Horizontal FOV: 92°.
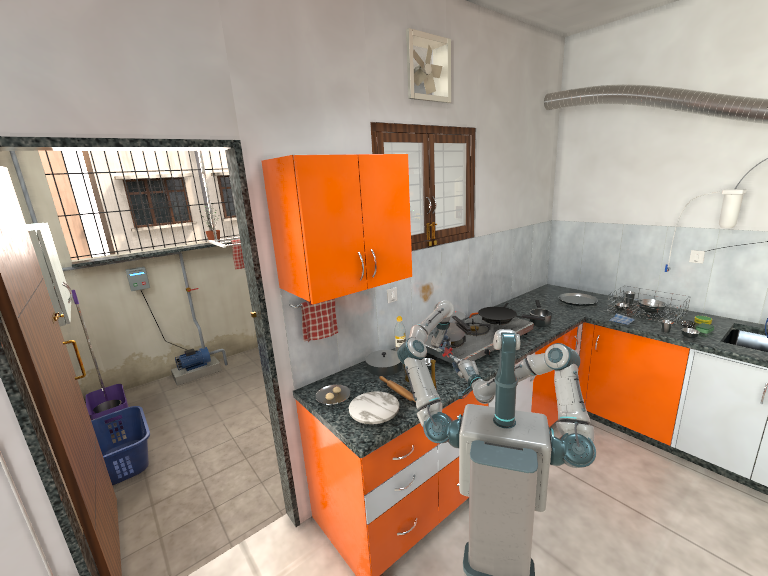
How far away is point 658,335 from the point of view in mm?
2347

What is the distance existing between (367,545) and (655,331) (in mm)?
2163

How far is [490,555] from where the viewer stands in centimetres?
107.0

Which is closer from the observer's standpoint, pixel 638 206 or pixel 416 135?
pixel 416 135

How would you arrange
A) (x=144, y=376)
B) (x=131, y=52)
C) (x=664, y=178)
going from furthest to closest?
(x=144, y=376) > (x=664, y=178) > (x=131, y=52)

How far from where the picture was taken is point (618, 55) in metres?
2.689

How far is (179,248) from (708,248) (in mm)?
4429

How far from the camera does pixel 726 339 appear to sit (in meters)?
2.373

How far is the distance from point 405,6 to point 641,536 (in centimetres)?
308.8

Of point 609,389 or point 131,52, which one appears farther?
point 609,389

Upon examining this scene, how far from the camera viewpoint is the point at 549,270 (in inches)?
136.24

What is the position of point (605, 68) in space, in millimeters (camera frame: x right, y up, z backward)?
(1661, 1646, -2769)

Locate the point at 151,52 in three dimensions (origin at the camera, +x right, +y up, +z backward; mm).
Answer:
(-832, 843, -1321)

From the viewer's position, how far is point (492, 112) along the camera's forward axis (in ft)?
8.370

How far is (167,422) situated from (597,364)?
138.36 inches

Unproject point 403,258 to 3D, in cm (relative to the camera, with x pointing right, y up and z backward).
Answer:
(9.7, 14.7, -183.4)

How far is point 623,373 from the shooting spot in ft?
8.467

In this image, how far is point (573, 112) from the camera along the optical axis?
3005mm

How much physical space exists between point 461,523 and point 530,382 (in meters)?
0.928

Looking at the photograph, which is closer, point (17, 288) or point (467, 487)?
point (467, 487)

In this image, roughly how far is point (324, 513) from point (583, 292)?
2.665 m

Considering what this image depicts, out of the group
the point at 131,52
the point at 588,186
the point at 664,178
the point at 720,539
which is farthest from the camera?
the point at 588,186

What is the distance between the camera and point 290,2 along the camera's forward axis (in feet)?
5.200
